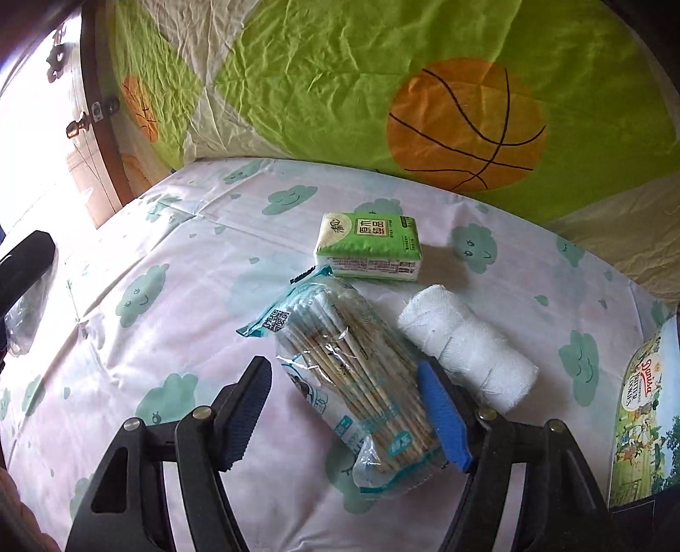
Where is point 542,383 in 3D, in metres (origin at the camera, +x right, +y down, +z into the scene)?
(0.123, 0.056, 0.119)

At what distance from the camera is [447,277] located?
17.9 cm

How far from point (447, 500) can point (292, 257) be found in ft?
0.614

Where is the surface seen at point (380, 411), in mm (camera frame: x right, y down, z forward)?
(15, 48, 98)

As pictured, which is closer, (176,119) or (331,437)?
(331,437)

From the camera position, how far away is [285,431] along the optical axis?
113 mm

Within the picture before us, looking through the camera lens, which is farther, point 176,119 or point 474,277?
point 176,119

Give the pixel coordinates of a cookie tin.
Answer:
(642, 416)

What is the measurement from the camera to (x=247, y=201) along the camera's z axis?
261 millimetres

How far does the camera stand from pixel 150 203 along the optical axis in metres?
0.292

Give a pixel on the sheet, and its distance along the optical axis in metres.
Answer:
(191, 276), 0.186 metres

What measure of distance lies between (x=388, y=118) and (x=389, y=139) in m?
0.024

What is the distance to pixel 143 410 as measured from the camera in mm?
113

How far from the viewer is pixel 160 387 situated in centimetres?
12.5

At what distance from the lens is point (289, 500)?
3.54 inches

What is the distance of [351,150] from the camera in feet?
0.844

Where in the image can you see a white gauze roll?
(463, 347)

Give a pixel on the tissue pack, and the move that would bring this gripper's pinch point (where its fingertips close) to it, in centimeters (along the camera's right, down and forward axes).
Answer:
[367, 246], offset (1.4, -6.5, 3.2)

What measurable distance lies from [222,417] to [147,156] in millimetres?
704

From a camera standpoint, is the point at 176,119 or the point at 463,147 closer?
the point at 463,147

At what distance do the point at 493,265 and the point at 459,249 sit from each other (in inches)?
1.26
